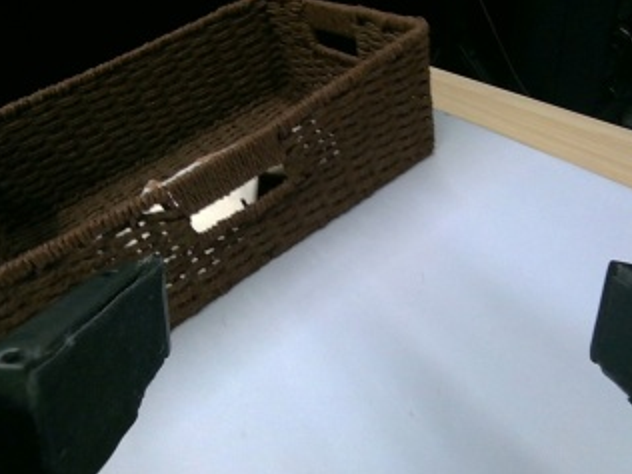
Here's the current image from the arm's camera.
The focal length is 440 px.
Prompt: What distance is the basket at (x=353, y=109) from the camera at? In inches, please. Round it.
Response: 13 in

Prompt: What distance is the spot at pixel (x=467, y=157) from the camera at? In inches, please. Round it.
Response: 16 in

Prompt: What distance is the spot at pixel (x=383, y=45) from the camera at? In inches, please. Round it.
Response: 15 in

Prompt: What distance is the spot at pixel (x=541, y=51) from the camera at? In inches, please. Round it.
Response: 49 in

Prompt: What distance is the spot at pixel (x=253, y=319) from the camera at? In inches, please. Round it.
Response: 13 in

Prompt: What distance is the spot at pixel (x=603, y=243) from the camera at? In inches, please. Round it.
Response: 12 in

